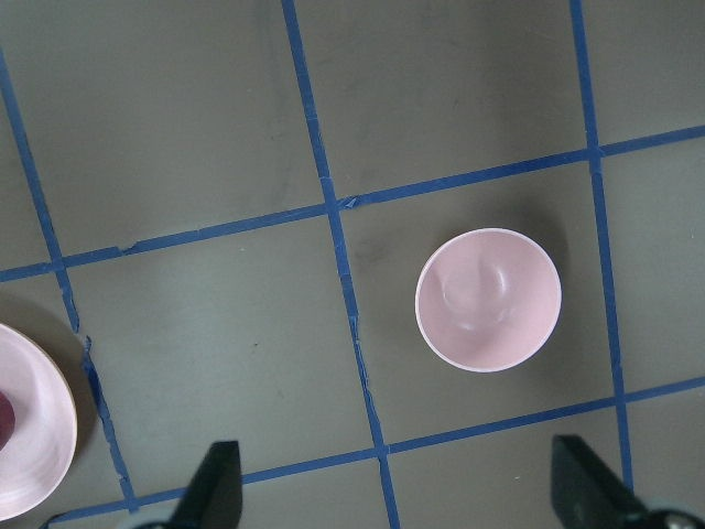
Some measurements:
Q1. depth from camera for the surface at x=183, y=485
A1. Roughly 48.6 cm.

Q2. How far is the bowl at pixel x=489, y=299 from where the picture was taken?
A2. About 46.3 cm.

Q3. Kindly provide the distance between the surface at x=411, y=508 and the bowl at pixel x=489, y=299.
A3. Just about 22.2 cm.

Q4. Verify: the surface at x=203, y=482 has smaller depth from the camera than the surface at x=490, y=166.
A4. Yes

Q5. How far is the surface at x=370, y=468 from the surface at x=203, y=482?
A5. They're about 40.1 cm apart.

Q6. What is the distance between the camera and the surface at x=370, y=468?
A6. That's 49.2 cm.

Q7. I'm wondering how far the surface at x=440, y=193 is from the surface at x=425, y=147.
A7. 4.2 cm

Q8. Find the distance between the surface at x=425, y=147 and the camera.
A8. It's roughly 44.2 cm from the lens.

